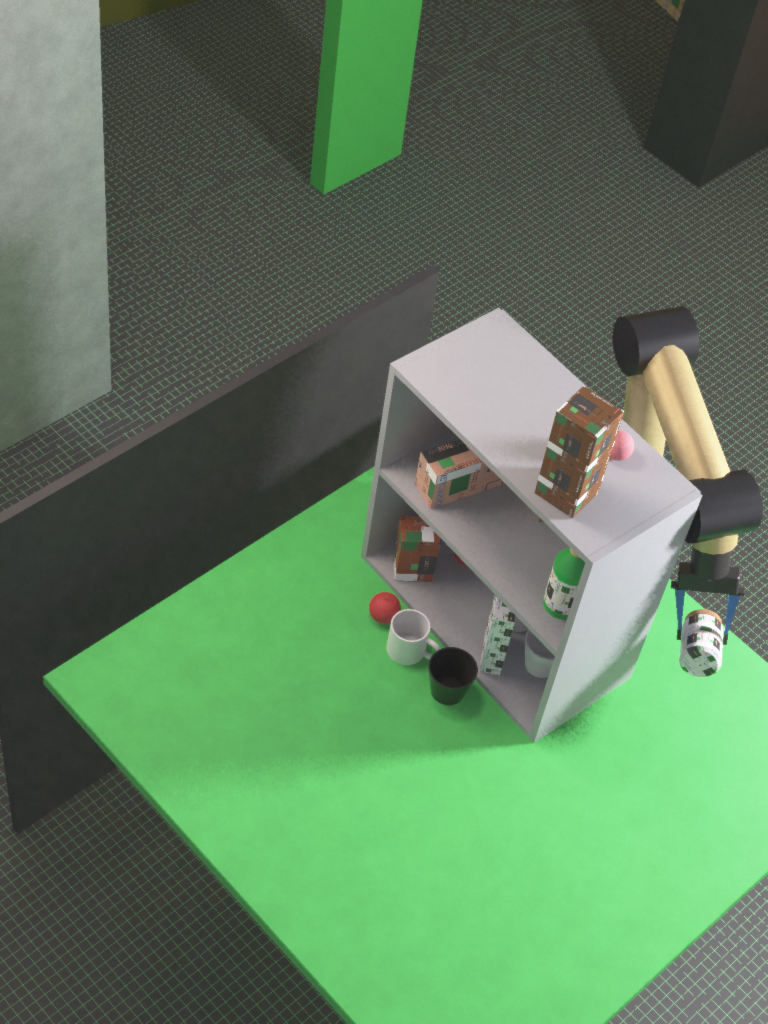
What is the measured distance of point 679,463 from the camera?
288.5 centimetres

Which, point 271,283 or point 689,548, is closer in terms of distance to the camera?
point 689,548

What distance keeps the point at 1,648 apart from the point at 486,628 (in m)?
0.905

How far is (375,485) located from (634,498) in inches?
21.99

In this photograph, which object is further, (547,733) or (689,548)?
(689,548)

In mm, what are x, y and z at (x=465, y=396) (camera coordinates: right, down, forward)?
(136, -192, 2856)

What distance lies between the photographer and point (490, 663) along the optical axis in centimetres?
312.6

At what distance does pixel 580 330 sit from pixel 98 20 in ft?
5.861

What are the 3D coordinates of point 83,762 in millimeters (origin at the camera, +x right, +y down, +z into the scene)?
(-656, 547, 3745)

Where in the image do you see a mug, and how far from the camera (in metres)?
(409, 637), 3.195 metres

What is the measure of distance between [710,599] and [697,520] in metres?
1.577

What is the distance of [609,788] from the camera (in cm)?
304.2

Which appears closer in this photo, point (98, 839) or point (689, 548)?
point (98, 839)

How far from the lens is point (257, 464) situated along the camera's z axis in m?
3.431

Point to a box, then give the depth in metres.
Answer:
(452, 474), 2.986 metres

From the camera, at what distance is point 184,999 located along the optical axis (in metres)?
3.555

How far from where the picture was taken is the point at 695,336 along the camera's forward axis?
295.7cm

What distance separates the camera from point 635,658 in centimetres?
313.3

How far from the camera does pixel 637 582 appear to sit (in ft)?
9.372
